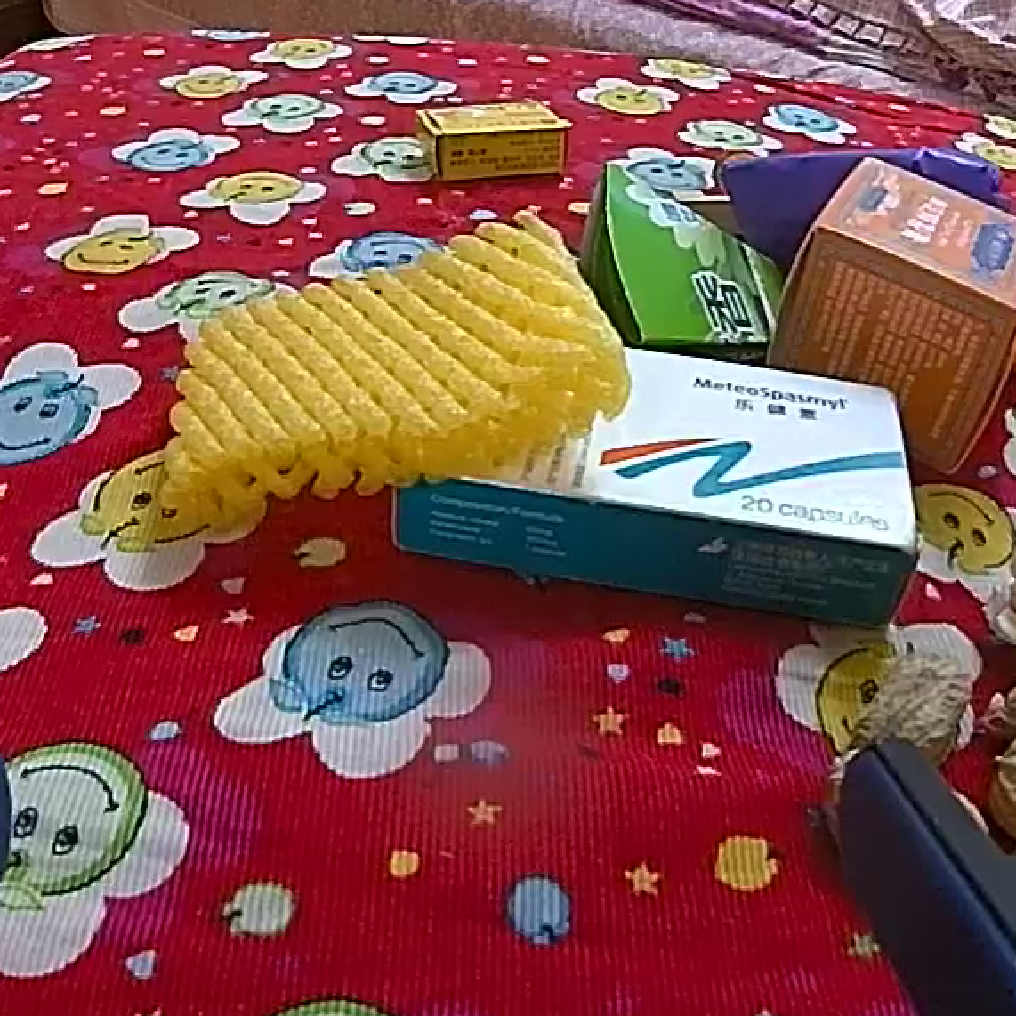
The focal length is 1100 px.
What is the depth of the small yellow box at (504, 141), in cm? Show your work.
Actual size ~ 4.4 cm
Endpoints: (426, 147), (566, 137)
Apparent size = sqrt((566 - 426)**2 + (147 - 137)**2) = 140 px
Distance from the camera = focal length * actual size / apparent size = 1100 * 4.4 / 140 = 34.6 cm
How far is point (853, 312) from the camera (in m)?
0.211
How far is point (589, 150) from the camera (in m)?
0.358
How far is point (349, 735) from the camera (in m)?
0.158
